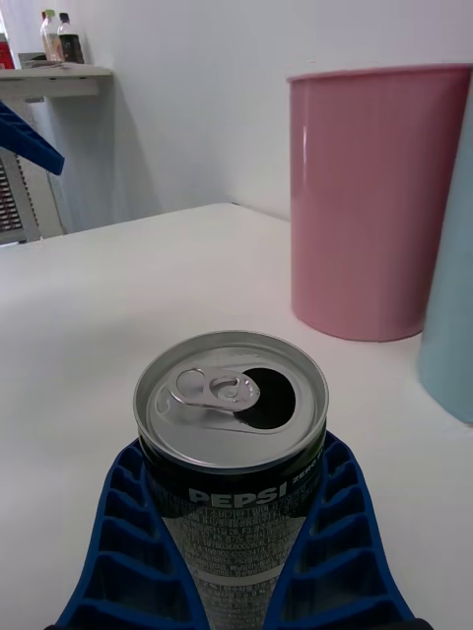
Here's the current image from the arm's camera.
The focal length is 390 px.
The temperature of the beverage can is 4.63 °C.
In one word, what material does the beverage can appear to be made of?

Metal

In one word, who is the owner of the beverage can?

Unknown

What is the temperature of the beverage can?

The temperature of the beverage can is 4.63 °C.

What's the z-distance of the shelf seen at x=54, y=79 from the camera? Answer in a sentence.

Its depth is about 119.6 cm.

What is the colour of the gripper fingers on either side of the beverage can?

Dark blue

